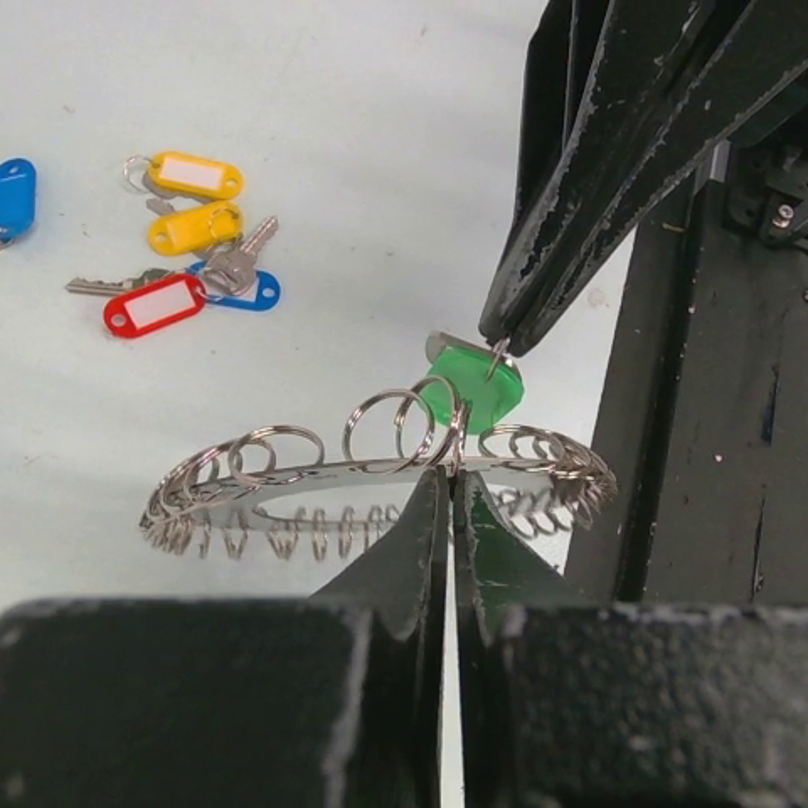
Planning a pinch grasp on the red-tagged key seen at x=167, y=302: how wide is it, in cm? Reply in plain English.
Answer: Looks like 2.1 centimeters.
Tell me the distance from the camera to the green-tagged key seen at x=462, y=362. I need it in cm. Reply in plain English.
Answer: The green-tagged key seen at x=462, y=362 sits about 14.8 centimeters away.
Estimate the camera's range to the yellow-tagged key seen at x=196, y=228. I need it in cm. Reply in plain English.
Answer: I'd estimate 33.9 centimeters.
